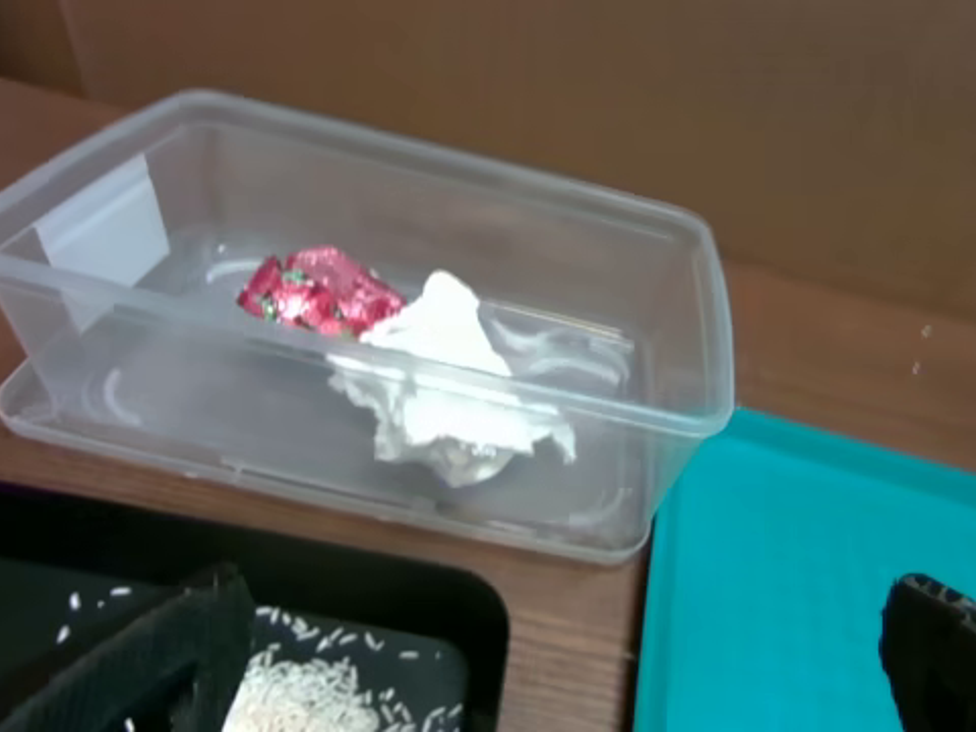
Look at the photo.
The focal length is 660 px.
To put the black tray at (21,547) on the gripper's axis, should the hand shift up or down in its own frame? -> Shift down.
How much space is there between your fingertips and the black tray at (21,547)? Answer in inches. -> The black tray at (21,547) is 11 inches away.
